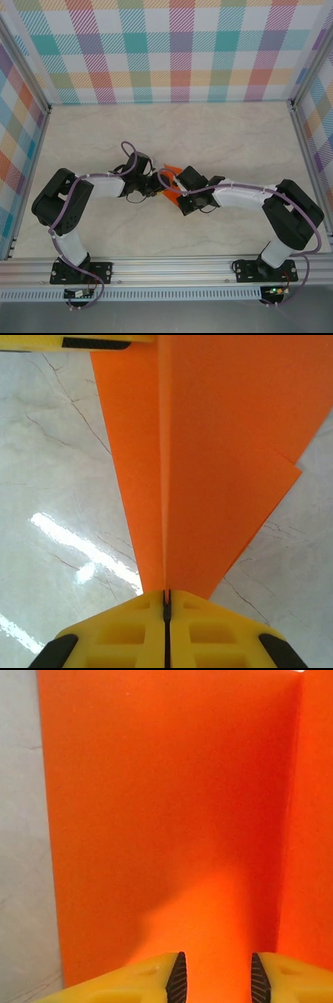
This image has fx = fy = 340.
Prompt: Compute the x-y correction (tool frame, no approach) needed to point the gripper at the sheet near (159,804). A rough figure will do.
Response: left 16 mm and up 40 mm

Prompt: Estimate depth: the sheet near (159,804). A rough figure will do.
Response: 94 mm

